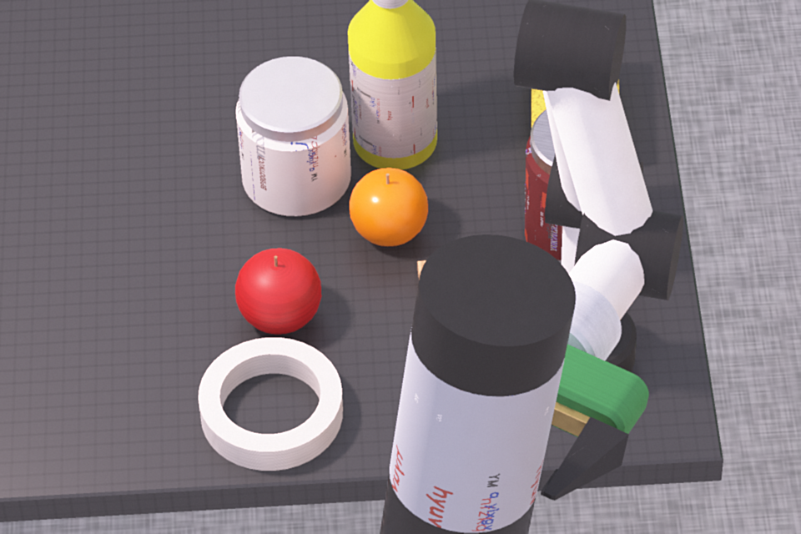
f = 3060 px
(1) Let me know whether the spot at pixel (349, 183) is farther from the camera than 3 m. Reply YES or NO.
Solution: NO.
(2) Between the spot at pixel (594, 261) and the spot at pixel (526, 90), which is nearer the lens?
Solution: spot at pixel (594, 261)
(3) Please report the distance between the lens and the jar near (294, 136). Answer in metres. Round it. Digits only.
Solution: 2.4
